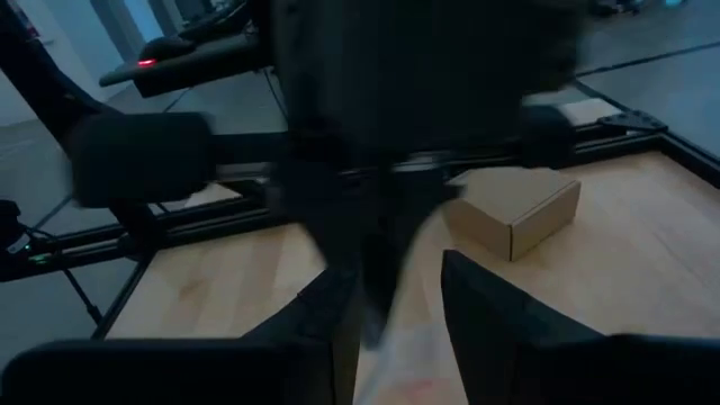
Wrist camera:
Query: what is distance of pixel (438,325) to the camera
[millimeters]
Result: Its depth is about 343 mm.
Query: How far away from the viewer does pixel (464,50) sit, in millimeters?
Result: It's 78 mm away.
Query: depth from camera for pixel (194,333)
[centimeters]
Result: I'd say 40.0 cm.
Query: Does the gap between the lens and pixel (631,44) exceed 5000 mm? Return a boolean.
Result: False
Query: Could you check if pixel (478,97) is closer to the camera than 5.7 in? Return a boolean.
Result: True
